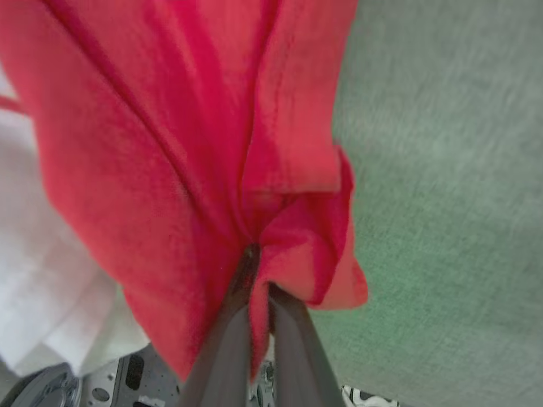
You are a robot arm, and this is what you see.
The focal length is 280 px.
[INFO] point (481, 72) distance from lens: 72 millimeters
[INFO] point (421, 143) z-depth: 78 millimeters
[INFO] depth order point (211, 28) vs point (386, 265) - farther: Point (386, 265)
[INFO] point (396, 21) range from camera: 71 millimeters
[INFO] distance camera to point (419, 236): 89 millimeters
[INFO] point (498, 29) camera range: 70 millimeters
